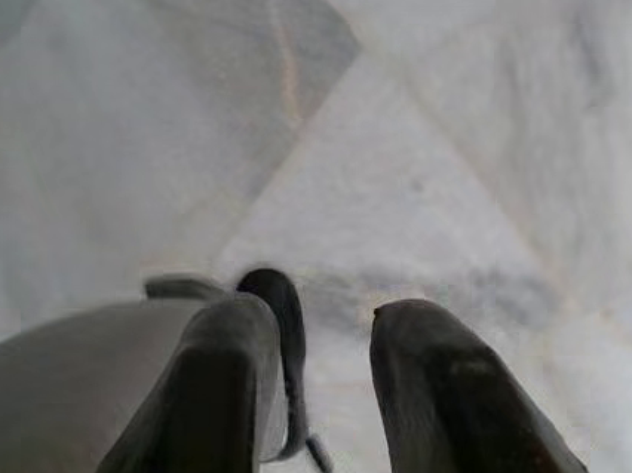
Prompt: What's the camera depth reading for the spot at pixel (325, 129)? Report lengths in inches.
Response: 25.6 inches

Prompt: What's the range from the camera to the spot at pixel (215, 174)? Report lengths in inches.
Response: 25.8 inches

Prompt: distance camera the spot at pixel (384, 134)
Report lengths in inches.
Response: 25.4 inches

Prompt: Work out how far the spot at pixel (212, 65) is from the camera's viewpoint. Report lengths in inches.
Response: 26.1 inches

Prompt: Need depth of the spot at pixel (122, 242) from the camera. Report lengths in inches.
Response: 26.0 inches

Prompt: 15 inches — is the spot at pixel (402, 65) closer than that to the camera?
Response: no

